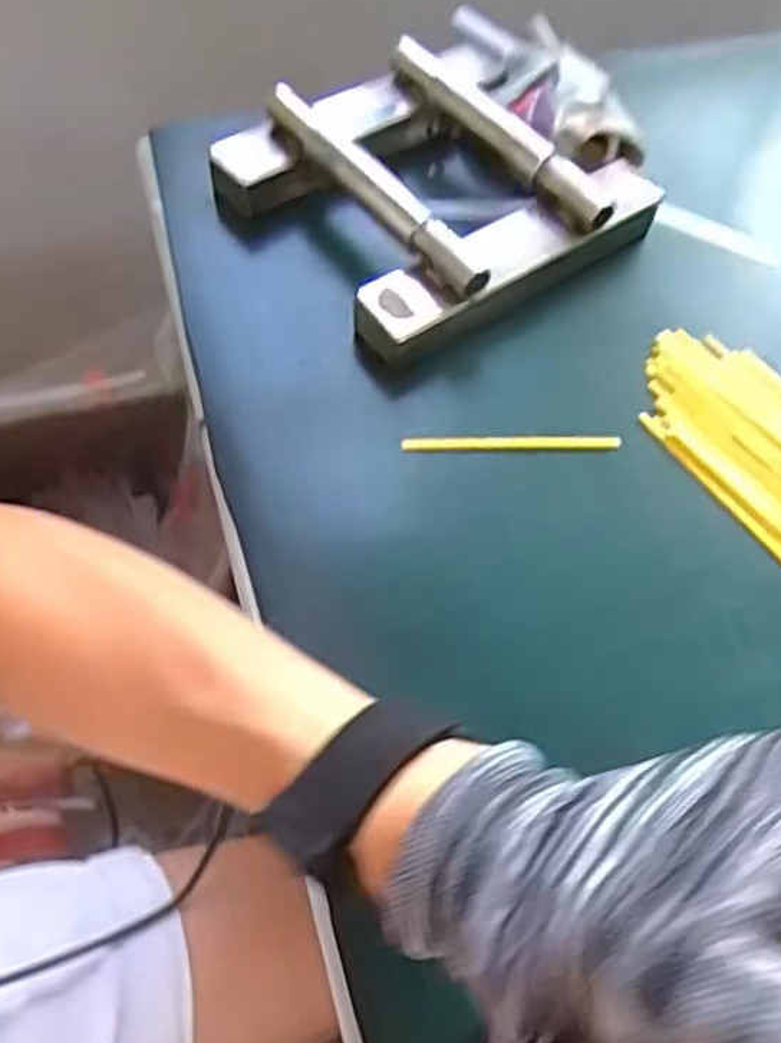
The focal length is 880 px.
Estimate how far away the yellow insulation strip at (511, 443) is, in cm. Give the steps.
Endpoints: (400, 443), (621, 443)
Real size ≈ 11.1 cm
Size in the image = 621 - 400 = 221 px
Distance = focal length · real size / size in the image = 880 · 11.1 / 221 = 44.2 cm
